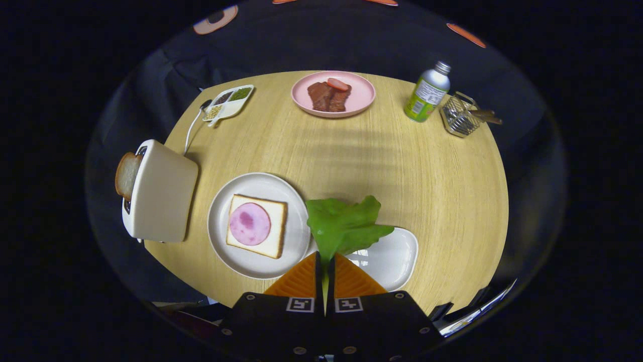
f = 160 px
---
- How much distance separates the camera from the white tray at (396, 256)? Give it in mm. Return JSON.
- {"estimate_mm": 236}
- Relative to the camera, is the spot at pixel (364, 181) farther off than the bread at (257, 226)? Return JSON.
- {"estimate": true}
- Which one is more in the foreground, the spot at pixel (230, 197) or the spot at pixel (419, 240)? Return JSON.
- {"estimate": "spot at pixel (419, 240)"}
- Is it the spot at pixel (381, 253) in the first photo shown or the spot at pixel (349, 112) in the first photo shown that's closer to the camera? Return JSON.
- {"estimate": "spot at pixel (381, 253) in the first photo shown"}
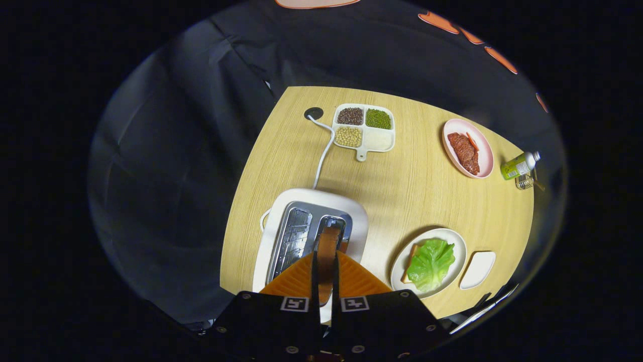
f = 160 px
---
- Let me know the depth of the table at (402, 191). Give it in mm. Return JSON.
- {"estimate_mm": 343}
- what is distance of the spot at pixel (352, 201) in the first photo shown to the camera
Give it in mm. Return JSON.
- {"estimate_mm": 274}
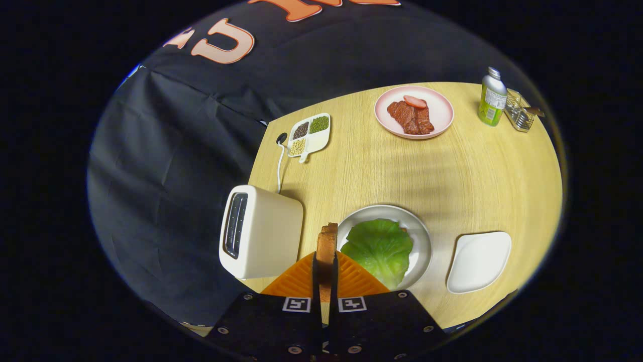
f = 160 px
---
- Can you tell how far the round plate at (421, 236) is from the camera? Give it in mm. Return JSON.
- {"estimate_mm": 242}
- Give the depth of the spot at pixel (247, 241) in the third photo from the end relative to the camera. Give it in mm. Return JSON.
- {"estimate_mm": 235}
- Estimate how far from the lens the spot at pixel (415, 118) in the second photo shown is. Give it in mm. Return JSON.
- {"estimate_mm": 398}
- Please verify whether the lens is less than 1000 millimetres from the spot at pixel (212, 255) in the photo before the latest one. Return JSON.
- {"estimate": true}
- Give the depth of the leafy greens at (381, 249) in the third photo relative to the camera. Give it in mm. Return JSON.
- {"estimate_mm": 255}
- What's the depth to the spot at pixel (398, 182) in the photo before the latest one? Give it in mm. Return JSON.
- {"estimate_mm": 350}
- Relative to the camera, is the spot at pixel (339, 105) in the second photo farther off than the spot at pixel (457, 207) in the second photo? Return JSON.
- {"estimate": true}
